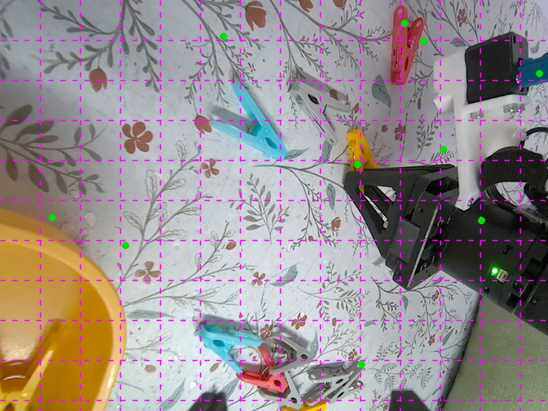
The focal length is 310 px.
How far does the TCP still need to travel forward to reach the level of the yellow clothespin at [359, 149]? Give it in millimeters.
Roughly 221 millimeters ahead of the tips.

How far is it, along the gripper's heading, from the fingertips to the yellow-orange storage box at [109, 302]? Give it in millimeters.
I'd say 45 millimeters.

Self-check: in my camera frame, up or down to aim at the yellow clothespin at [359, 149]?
Should be up.

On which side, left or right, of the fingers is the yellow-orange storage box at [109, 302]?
Left, that's it.

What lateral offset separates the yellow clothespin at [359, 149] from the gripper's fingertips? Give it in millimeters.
It comes to 40 millimeters right.

